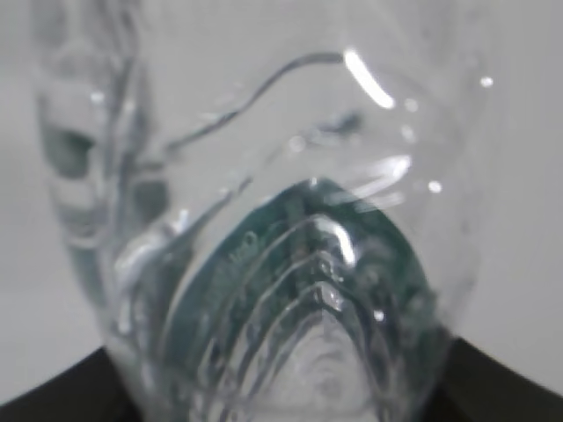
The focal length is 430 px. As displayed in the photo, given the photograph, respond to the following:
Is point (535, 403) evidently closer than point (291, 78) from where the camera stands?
Yes

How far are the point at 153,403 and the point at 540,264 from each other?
327 mm

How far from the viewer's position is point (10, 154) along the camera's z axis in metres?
0.246

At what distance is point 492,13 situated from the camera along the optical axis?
1.043ft

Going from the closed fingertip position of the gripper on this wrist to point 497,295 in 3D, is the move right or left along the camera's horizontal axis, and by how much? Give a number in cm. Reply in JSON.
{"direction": "right", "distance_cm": 16.3}

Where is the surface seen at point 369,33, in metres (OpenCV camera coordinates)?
(0.065, -0.122, 0.328)

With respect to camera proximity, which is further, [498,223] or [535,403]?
[498,223]

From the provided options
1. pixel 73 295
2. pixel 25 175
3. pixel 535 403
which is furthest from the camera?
pixel 73 295

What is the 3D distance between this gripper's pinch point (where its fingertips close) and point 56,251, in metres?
0.225

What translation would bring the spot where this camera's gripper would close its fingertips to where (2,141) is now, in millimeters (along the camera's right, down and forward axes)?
(-154, -55, 119)

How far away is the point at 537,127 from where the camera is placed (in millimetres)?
323

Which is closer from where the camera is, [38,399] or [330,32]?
[38,399]

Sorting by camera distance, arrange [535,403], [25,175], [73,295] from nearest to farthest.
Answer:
[535,403]
[25,175]
[73,295]

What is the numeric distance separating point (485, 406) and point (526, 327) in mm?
318

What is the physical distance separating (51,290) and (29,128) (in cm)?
11.0

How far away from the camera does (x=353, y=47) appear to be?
332 millimetres

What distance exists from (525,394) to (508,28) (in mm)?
323

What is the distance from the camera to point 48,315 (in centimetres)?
29.4

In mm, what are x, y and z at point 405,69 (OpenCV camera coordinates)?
(95, -97, 335)

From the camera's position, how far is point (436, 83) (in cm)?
33.5

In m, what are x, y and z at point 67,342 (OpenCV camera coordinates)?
(-0.156, 0.107, 0.315)

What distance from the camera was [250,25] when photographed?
0.320m

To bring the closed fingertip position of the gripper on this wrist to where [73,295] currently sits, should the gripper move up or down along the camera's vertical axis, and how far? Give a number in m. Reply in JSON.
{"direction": "down", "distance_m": 0.047}

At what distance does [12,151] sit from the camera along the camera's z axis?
0.811 feet

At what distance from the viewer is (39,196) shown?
0.269 m

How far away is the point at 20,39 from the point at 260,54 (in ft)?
0.513

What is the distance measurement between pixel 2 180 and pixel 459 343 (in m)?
0.255
